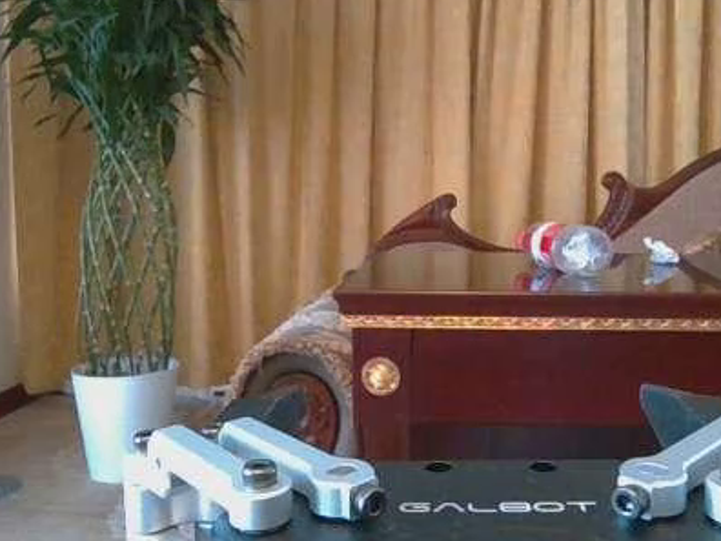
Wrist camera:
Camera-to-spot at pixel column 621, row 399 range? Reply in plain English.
That's 2.6 ft.

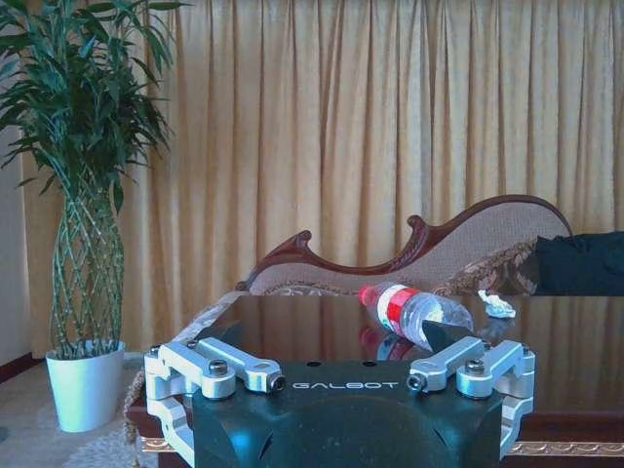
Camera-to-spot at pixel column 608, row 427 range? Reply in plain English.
That's 1.0 ft.

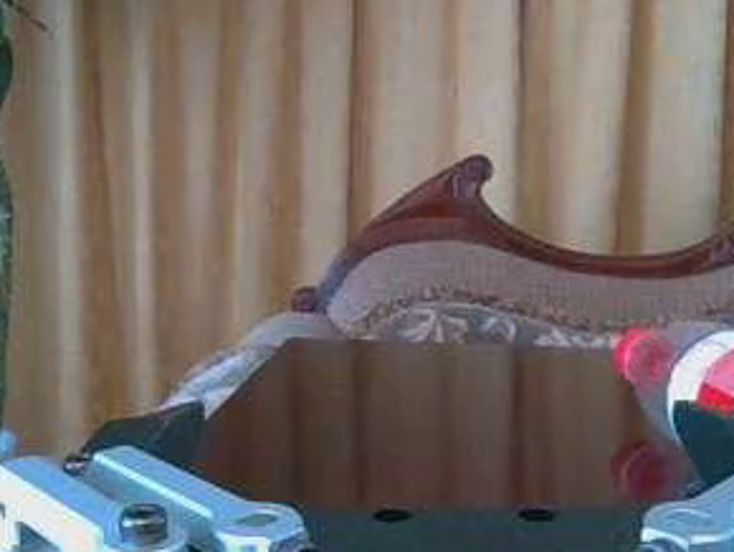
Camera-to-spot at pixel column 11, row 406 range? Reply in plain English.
That's 8.2 ft.

